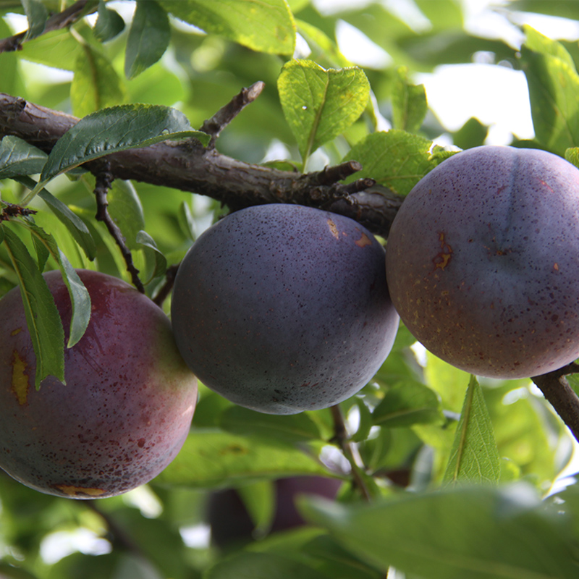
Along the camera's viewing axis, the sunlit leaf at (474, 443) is 23.7 centimetres out.
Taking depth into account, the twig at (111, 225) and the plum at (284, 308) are 5.4 centimetres apart.
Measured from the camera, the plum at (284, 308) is 21.6 centimetres away.
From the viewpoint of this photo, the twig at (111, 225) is 23.7 centimetres away.
